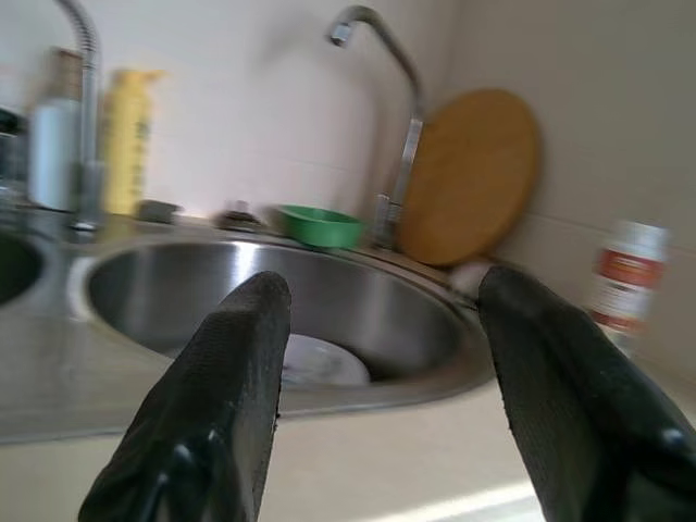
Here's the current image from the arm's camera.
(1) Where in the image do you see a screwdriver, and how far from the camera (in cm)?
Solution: screwdriver not visible
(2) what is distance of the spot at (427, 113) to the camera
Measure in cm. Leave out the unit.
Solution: 84.1
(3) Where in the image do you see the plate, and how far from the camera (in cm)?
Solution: (319, 363), 60.5 centimeters
